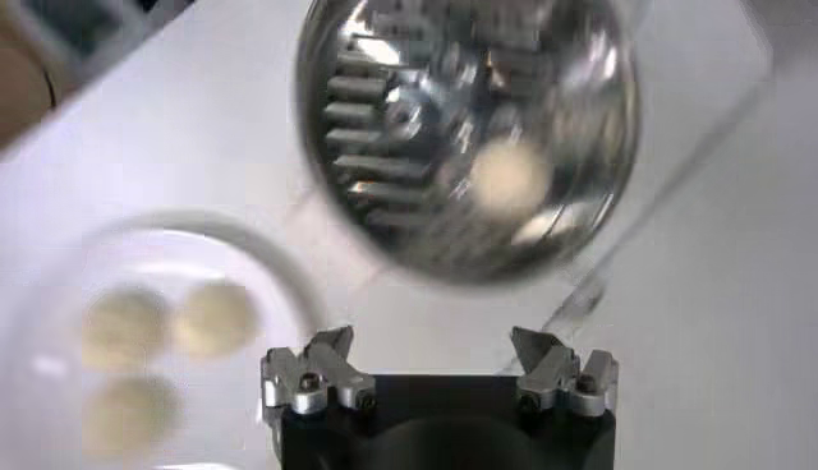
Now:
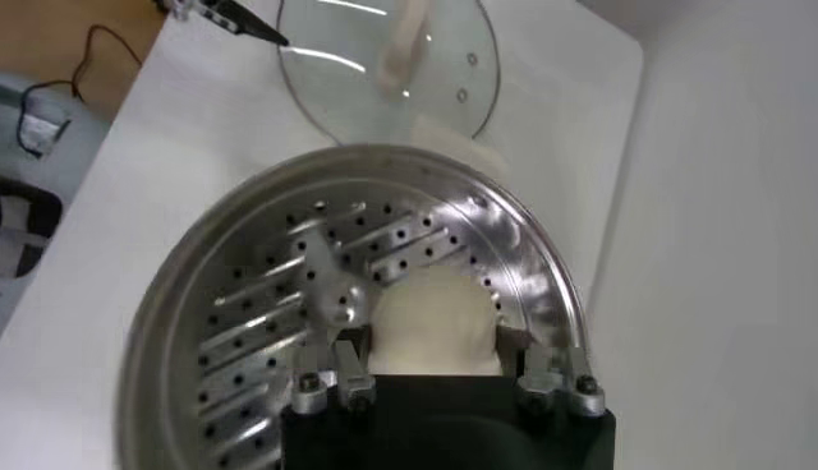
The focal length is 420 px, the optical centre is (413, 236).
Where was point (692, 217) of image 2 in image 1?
[775, 100]
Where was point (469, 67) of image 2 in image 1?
out of view
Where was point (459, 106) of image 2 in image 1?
out of view
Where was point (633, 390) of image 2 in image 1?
[672, 236]
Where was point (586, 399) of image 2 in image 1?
on the gripper
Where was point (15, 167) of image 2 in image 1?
out of view
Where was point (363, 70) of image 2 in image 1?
out of view
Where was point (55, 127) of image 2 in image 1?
out of view
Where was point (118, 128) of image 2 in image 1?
out of view
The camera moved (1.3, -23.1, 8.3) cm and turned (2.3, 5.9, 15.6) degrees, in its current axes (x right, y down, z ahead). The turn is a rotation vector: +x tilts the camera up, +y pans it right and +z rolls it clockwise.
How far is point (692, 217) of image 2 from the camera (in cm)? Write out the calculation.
Same point in image 1: (775, 100)
Lens distortion: small
Corrected for the turn = (775, 100) rotated by (-2.3, -5.9, -15.6) degrees = (659, 49)
Disparity in y = 49 - 217 = -168 px
Pixels from centre = 49 - 236 = -187 px
Depth = (focal length * move down - pixels from centre * move ahead) / disparity = (420 * (-23.1) - (-187) * 8.3) / (-168) = (-9702 - (-1552.1)) / (-168) = -8149.9 / (-168) = 48.5 cm
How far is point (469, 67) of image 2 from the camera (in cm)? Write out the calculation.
Same point in image 1: out of view, so can't triangulate
Depth by eye ~ 54.3 cm
